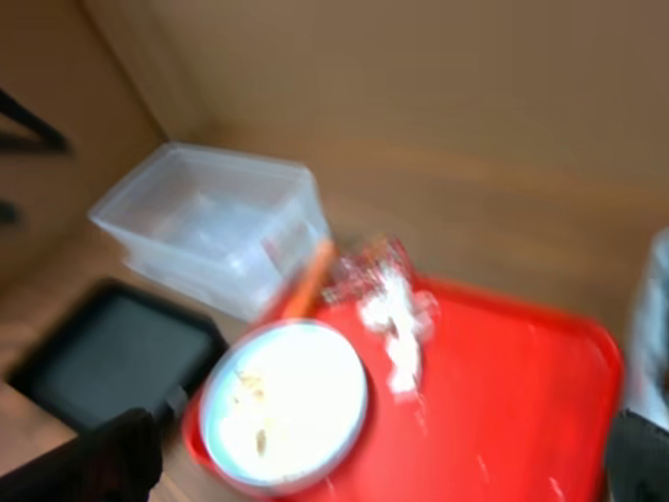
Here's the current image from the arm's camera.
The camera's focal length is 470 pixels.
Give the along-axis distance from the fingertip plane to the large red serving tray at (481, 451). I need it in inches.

roughly 10.1in

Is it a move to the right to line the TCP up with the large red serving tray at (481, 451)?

yes

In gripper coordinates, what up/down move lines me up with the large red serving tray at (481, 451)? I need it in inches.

down 11.0in

